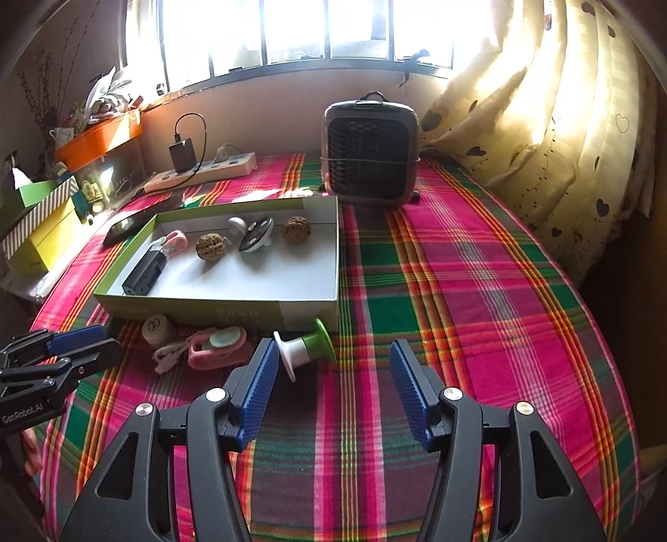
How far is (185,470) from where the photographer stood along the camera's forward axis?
10.8 centimetres

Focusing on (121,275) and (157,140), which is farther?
(157,140)

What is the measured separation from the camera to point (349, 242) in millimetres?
265

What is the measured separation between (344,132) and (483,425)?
0.957ft

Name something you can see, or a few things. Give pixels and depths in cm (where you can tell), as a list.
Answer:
- white cap [157, 329]: 16.7 cm
- shallow green-and-white box [308, 311]: 16.7 cm
- cord [170, 356]
- green-and-white spool [304, 348]: 15.0 cm
- small heater [369, 154]: 26.6 cm

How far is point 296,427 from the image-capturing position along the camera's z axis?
136mm

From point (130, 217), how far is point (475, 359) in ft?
1.729

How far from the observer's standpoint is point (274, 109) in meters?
0.475

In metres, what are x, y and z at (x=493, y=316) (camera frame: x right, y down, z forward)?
(0.138, 0.031, 0.186)

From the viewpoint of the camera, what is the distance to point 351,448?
125mm

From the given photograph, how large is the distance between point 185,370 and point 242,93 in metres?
0.576

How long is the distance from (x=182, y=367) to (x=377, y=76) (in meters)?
0.590

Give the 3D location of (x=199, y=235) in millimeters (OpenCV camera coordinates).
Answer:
(-165, -55, 286)

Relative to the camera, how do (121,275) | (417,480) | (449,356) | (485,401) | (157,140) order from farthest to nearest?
(157,140) → (121,275) → (449,356) → (485,401) → (417,480)

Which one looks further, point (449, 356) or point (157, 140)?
point (157, 140)

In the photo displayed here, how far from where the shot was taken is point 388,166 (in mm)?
270

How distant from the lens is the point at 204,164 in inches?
17.87

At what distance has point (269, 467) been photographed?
0.117 m
